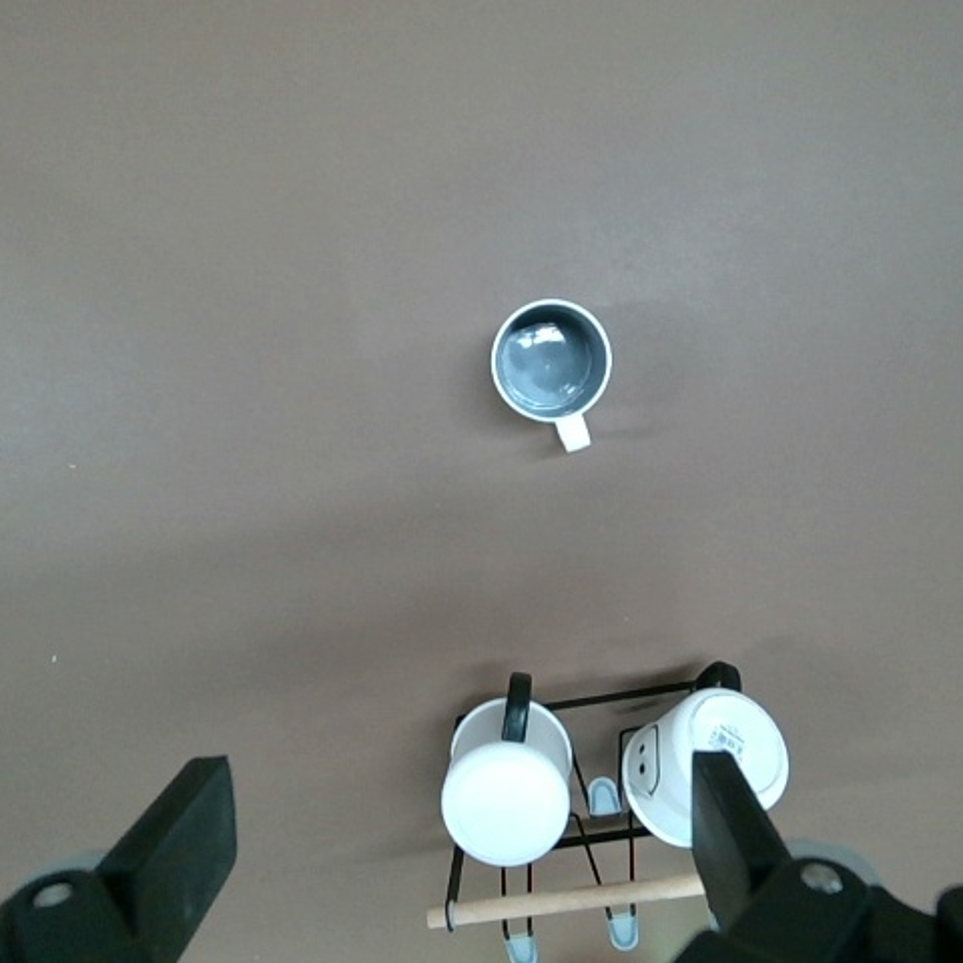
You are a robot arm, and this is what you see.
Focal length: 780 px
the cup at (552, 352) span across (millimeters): 92
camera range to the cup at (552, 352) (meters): 0.608
